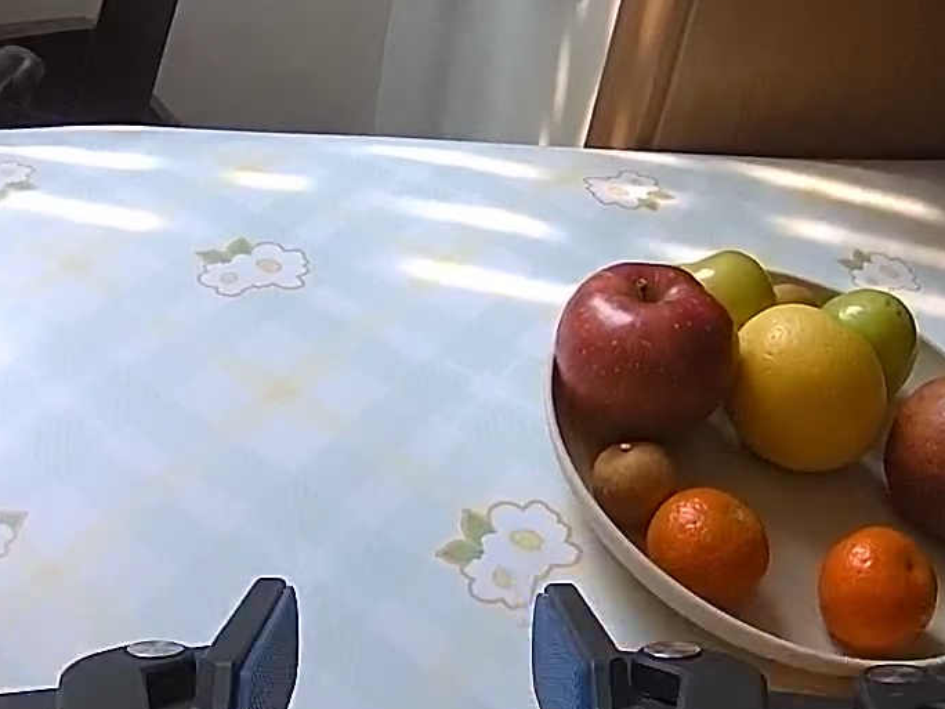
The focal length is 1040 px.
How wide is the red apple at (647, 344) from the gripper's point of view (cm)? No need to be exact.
A gripper closing on the red apple at (647, 344) needs an opening of about 6 centimetres.
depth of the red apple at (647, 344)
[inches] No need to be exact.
From the lens, the red apple at (647, 344) is about 12 inches away.
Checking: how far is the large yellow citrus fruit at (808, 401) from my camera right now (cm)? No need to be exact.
The large yellow citrus fruit at (808, 401) appears at a camera distance of 33 centimetres.
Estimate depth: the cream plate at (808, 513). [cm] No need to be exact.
In this image, the depth of the cream plate at (808, 513) is roughly 34 centimetres.
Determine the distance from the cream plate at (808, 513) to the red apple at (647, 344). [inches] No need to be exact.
Between the cream plate at (808, 513) and the red apple at (647, 344), the distance is 4 inches.
